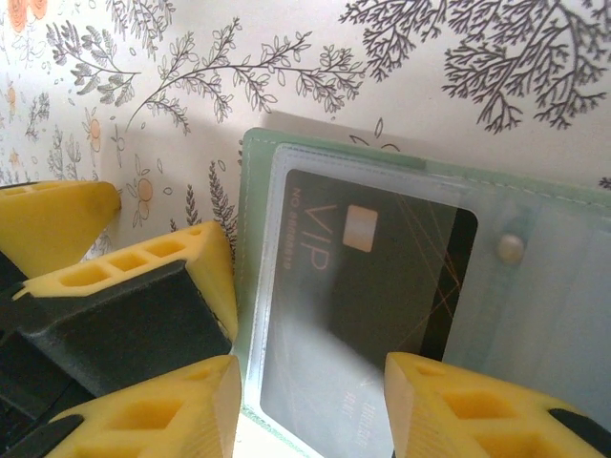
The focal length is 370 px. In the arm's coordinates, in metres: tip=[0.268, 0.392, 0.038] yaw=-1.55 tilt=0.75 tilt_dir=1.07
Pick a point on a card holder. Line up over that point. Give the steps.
Card holder: at (493, 260)
Spot straight below the gripper: (347, 350)
Gap right in the image ≈ 0.038 m
Gap up in the image ≈ 0.029 m
Image right, in the arm's axes = (cos(yaw), sin(yaw)) = (cos(-1.55), sin(-1.55)) = (0.021, -1.000)
Image up, in the arm's axes = (-sin(yaw), cos(yaw)) = (1.000, 0.021)
Move = gap right × image right + gap up × image up = 0.038 × (0.021, -1.000) + 0.029 × (1.000, 0.021) = (0.030, -0.037) m
New position = tip + move = (0.268, 0.392) + (0.030, -0.037) = (0.298, 0.355) m
Distance to move = √(0.030² + (-0.037)²) = 0.048 m
Lined up to begin with (within 0.02 m)? 0.048 ≥ 0.02, so no
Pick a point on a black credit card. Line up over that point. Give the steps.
Black credit card: at (372, 261)
Spot straight below the gripper: (347, 350)
Gap right in the image ≈ 0.010 m
Gap up in the image ≈ 0.027 m
Image right, in the arm's axes = (cos(yaw), sin(yaw)) = (cos(-1.55), sin(-1.55)) = (0.021, -1.000)
Image up, in the arm's axes = (-sin(yaw), cos(yaw)) = (1.000, 0.021)
Move = gap right × image right + gap up × image up = 0.010 × (0.021, -1.000) + 0.027 × (1.000, 0.021) = (0.027, -0.009) m
New position = tip + move = (0.268, 0.392) + (0.027, -0.009) = (0.295, 0.383) m
Distance to move = √(0.027² + (-0.009)²) = 0.028 m
Lined up to begin with (within 0.02 m)? 0.028 ≥ 0.02, so no
